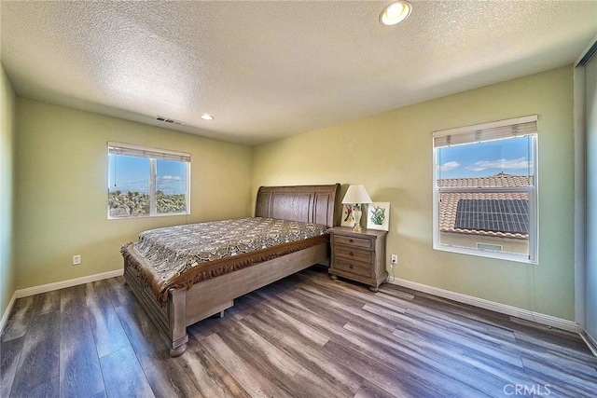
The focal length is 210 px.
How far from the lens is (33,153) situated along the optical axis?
256 centimetres

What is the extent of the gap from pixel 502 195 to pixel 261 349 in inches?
113

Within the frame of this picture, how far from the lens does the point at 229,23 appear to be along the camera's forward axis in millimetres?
1445

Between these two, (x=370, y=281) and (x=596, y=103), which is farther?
(x=370, y=281)

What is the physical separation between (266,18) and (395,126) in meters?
2.18

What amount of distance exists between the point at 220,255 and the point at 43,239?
2573mm

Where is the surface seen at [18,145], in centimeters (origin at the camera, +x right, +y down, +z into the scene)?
(-336, -64, 247)

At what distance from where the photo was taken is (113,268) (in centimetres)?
314

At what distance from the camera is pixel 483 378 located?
1399 mm

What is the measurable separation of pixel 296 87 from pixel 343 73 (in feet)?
1.78

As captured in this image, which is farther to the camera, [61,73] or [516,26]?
[61,73]

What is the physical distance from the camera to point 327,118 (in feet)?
10.8

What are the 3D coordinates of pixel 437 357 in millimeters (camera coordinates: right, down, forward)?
(1076, 1223, 1587)

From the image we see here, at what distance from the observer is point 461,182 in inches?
96.6

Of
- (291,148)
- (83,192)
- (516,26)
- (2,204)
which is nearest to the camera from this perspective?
(516,26)

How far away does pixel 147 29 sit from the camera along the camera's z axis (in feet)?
4.85

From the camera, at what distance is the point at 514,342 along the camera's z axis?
173cm

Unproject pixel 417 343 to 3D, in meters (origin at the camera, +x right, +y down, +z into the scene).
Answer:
(1.00, 1.22, 1.73)

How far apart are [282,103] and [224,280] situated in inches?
87.7

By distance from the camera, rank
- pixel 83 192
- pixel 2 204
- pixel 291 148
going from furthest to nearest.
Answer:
pixel 291 148 > pixel 83 192 > pixel 2 204

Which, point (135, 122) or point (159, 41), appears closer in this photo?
point (159, 41)

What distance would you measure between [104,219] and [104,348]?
6.91 feet

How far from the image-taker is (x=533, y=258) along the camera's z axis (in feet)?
6.70
